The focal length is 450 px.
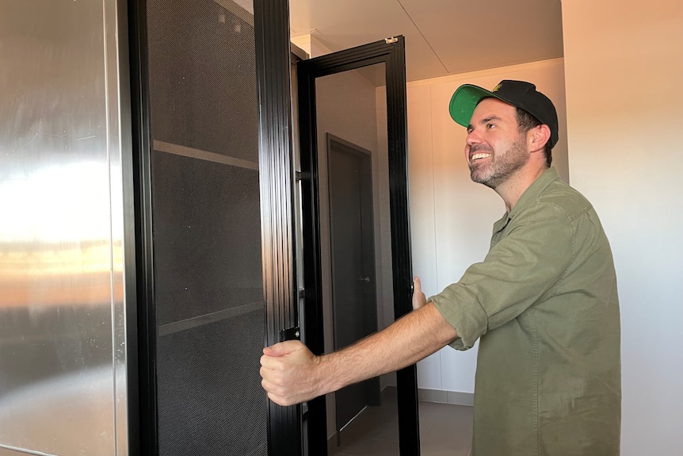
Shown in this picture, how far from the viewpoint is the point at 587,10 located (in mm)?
2098

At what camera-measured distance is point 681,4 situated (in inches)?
75.9

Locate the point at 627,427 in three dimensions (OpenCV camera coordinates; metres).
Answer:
(1.28, 0.89, 2.03)

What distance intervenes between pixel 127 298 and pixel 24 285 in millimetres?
418

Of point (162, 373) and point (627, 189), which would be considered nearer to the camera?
point (162, 373)

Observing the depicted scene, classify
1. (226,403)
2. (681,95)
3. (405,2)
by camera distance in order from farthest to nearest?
(405,2)
(681,95)
(226,403)

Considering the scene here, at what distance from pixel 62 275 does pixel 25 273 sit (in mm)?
172

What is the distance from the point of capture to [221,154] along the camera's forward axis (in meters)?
1.05

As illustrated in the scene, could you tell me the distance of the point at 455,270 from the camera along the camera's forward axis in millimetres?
3773

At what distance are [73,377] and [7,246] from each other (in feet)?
1.54

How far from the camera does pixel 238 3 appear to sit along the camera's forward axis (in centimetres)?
103

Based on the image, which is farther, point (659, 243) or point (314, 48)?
point (314, 48)

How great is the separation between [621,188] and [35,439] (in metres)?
2.40

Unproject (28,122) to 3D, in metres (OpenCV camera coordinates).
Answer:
(-0.91, -0.31, 1.32)

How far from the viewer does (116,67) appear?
116cm

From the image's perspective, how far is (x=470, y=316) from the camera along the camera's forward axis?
79 cm

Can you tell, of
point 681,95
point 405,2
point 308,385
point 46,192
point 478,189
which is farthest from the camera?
point 478,189

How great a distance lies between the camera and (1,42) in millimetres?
1370

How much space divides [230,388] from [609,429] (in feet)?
2.72

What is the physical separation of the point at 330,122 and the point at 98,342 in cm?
158

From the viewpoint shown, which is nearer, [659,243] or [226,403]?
[226,403]

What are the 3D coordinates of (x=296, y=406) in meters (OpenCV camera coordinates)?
(-0.09, 0.36, 0.93)

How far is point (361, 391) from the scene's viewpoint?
7.61 feet
